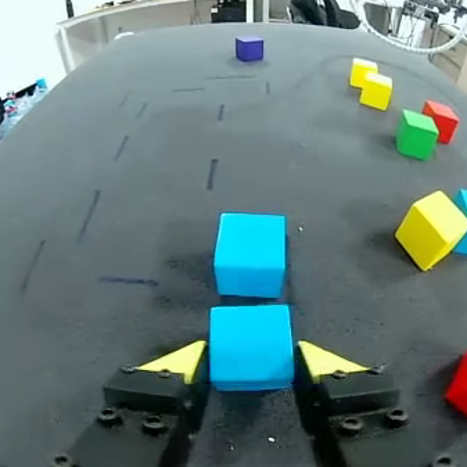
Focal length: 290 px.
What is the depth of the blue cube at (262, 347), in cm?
10.4
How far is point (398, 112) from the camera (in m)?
0.272
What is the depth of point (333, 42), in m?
0.435
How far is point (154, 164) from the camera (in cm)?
21.1
